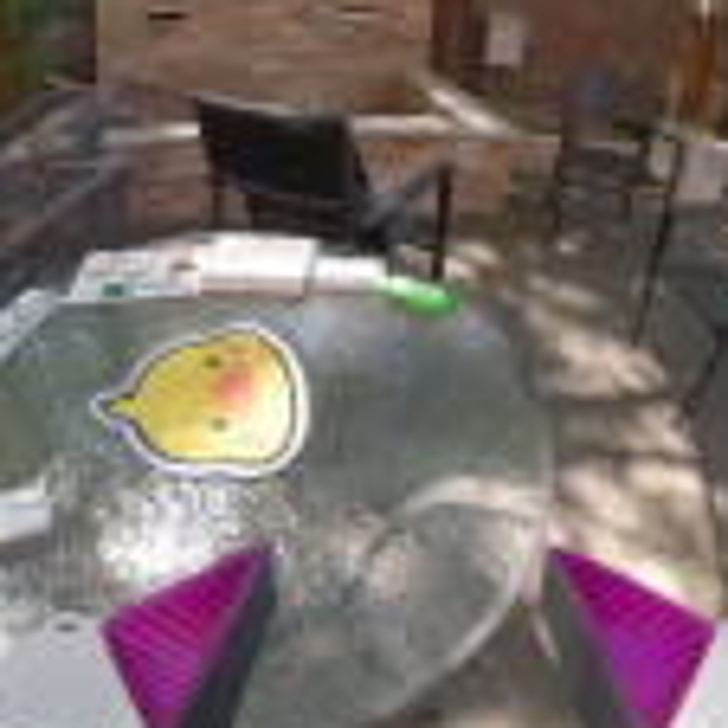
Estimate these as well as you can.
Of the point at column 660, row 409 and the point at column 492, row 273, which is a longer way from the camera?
I think the point at column 492, row 273.
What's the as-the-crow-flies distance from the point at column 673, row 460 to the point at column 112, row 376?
The distance is about 1.54 metres.
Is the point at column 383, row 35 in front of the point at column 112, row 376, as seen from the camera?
no
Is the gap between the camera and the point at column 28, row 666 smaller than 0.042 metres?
no
